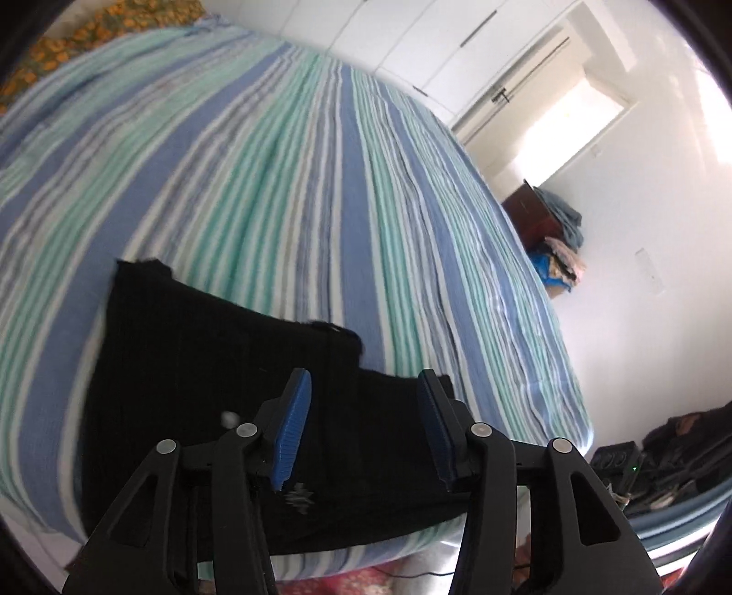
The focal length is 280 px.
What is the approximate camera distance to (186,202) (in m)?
0.287

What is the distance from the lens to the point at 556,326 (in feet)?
2.450

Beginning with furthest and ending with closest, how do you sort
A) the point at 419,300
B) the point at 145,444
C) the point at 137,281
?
1. the point at 419,300
2. the point at 137,281
3. the point at 145,444

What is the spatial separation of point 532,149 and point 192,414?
3414mm

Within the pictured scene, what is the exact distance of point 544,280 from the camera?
1690 mm

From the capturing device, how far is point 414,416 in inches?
12.07

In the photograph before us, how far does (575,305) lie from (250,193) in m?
2.201

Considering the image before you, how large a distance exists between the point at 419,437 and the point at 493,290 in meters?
0.419

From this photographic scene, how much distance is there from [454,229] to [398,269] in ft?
0.896

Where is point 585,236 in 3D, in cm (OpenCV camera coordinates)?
(175.5, -52.7, 167.8)

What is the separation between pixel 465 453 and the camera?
0.228 ft

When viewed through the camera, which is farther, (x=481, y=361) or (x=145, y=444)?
(x=481, y=361)

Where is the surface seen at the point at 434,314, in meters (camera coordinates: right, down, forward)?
(0.112, 0.017, 0.436)

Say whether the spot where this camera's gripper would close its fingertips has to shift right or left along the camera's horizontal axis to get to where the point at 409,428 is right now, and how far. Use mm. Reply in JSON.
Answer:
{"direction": "right", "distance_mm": 52}

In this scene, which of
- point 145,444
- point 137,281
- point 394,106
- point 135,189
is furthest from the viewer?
point 394,106

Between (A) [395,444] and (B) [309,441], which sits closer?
(B) [309,441]

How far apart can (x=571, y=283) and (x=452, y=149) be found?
1347 mm

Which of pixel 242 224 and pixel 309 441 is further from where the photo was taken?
pixel 242 224

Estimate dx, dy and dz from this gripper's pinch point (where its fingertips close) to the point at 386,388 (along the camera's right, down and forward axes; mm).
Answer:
(26, 61, 180)

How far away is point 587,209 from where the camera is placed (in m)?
1.679

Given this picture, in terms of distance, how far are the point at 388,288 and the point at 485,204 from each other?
715 mm

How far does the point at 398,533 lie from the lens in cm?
21.5

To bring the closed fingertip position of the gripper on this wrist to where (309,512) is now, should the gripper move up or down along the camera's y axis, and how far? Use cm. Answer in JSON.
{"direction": "down", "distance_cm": 14.5}

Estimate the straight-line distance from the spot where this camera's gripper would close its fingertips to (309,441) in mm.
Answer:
139

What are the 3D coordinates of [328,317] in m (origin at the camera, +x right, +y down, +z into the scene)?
(-0.041, 0.017, 0.329)

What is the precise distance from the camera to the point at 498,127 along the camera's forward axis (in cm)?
223.6

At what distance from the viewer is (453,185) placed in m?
0.801
